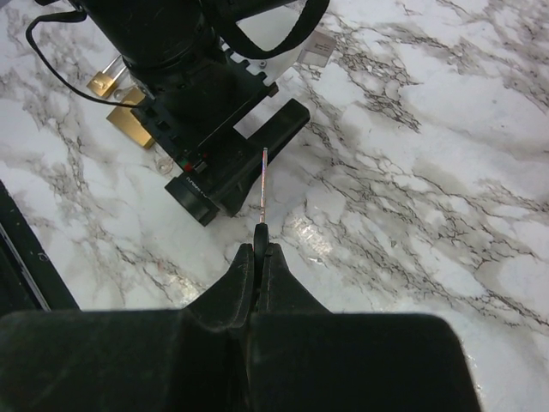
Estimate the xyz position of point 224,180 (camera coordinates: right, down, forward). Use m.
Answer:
(-0.038, -0.020, 0.243)

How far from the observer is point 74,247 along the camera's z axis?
1.191 feet

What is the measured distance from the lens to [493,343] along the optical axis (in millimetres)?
280

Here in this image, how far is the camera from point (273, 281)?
0.100 meters

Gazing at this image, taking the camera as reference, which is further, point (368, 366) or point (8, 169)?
point (8, 169)

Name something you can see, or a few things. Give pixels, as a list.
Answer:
- thin silver metal key (262,185)

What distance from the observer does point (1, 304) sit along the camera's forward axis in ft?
1.169

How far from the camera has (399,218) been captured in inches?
12.59

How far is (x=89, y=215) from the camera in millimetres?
371

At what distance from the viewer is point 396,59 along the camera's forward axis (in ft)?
1.202

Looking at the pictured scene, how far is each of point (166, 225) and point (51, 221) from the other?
0.141 m

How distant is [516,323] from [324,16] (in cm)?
37.3

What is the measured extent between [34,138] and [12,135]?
0.034 metres

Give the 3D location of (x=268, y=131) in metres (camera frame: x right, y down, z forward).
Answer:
(-0.007, -0.058, 0.257)

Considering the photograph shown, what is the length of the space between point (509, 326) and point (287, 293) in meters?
0.283

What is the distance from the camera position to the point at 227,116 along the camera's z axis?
239 mm

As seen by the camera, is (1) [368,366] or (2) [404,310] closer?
(1) [368,366]

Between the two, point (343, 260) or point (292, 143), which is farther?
point (292, 143)
